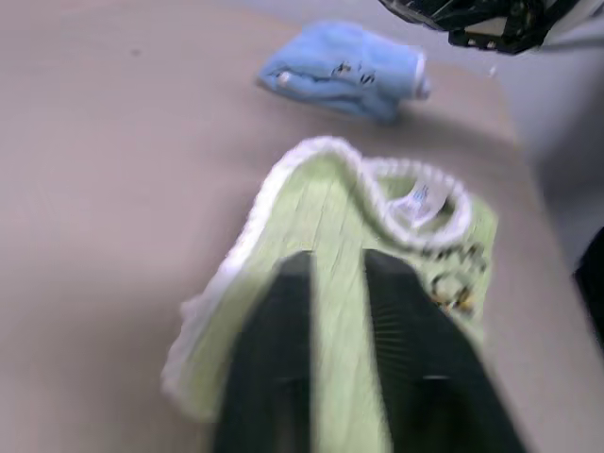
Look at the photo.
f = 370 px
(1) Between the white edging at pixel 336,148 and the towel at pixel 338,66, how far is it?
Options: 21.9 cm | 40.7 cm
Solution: 21.9 cm
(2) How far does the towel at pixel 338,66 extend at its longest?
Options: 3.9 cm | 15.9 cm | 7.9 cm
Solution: 15.9 cm
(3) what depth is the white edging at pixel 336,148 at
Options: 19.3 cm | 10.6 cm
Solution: 19.3 cm
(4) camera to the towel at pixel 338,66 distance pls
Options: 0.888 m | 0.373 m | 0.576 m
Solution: 0.373 m
